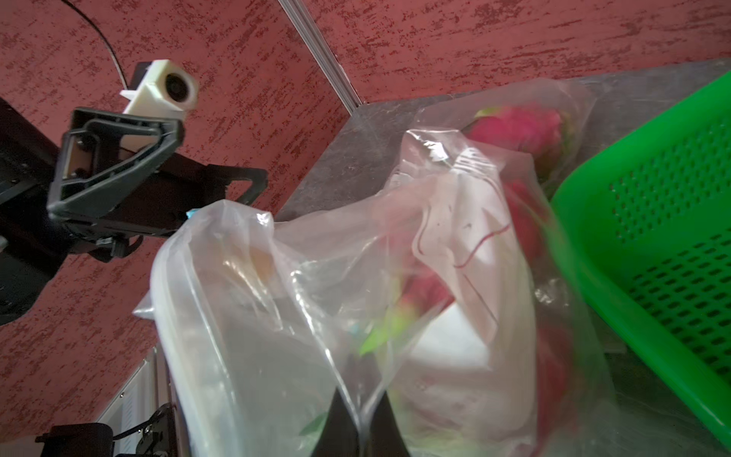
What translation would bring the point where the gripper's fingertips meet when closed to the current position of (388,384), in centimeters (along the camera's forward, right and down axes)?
(1.1, 1.1, 1.1)

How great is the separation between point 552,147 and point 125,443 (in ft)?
2.466

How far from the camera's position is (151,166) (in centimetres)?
15.5

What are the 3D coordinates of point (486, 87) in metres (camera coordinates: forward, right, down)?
(0.474, 0.233, -0.236)

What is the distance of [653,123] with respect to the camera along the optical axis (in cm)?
17.9

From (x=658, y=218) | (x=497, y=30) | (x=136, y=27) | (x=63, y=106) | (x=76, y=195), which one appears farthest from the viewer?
(x=136, y=27)

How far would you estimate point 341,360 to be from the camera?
0.086m

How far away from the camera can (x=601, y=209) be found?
0.190 metres

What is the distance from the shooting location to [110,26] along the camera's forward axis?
0.437 metres

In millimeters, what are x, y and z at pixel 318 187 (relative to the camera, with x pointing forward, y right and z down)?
(594, -98, -79)

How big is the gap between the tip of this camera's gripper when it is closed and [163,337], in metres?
0.092

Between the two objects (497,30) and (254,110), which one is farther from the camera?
(254,110)

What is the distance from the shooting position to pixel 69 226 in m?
0.170

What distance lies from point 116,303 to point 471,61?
832 mm

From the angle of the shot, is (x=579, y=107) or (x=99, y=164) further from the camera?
(x=579, y=107)

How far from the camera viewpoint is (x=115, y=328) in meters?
0.546

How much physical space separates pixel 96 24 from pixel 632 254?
777mm

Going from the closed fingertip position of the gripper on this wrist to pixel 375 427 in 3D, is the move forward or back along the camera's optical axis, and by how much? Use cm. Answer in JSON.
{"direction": "back", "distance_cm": 3.2}

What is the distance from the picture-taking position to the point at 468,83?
19.31 inches

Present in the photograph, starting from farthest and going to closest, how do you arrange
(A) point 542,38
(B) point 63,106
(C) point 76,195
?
1. (B) point 63,106
2. (A) point 542,38
3. (C) point 76,195

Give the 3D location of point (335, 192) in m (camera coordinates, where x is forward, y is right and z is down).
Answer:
(0.540, -0.052, -0.061)

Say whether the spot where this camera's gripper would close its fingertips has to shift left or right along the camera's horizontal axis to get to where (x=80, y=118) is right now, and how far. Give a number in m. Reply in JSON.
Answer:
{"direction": "left", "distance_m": 0.181}

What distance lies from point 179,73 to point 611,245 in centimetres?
39.2

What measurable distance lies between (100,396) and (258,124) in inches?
26.26

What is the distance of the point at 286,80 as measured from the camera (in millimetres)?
638

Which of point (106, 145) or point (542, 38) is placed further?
point (542, 38)

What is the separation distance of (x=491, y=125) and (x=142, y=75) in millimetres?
335
